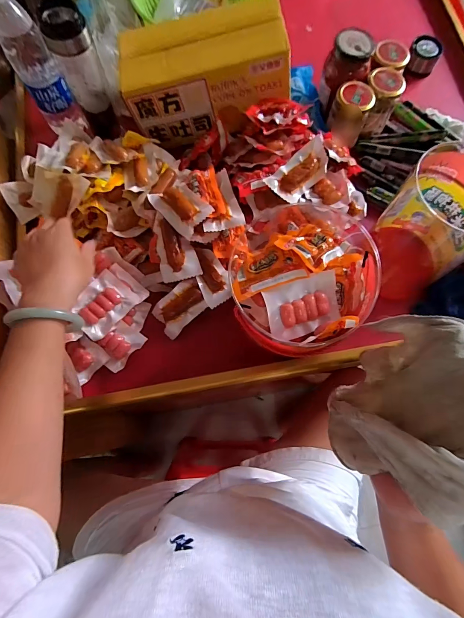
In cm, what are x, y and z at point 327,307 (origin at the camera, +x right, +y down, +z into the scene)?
(11.8, 0.1, 37.9)

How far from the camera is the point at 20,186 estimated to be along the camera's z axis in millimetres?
551

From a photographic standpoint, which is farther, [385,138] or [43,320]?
[385,138]

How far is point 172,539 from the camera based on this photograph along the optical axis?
243mm

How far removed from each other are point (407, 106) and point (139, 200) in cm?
56.2

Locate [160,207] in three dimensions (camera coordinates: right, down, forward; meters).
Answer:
(-0.108, -0.150, 0.498)

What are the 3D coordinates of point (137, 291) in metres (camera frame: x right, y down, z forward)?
(-0.148, -0.022, 0.494)

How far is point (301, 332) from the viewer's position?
37.9cm

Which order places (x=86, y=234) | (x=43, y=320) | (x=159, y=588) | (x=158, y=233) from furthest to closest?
(x=86, y=234), (x=158, y=233), (x=43, y=320), (x=159, y=588)

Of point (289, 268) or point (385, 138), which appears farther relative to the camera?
point (385, 138)

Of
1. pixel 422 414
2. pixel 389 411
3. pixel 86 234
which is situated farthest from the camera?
pixel 86 234

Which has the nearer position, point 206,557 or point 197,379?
point 206,557

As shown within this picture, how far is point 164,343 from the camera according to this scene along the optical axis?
0.492 m

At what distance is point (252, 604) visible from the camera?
198 millimetres

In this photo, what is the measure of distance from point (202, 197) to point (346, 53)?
364 mm

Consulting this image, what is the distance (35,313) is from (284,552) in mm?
342

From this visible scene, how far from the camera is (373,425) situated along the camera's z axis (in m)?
0.278

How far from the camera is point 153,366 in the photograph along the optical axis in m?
0.490

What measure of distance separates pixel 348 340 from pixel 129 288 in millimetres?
343

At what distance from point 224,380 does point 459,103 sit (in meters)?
0.758

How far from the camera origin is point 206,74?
0.518 m

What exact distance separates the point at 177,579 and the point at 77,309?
14.60 inches

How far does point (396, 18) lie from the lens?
0.734 meters
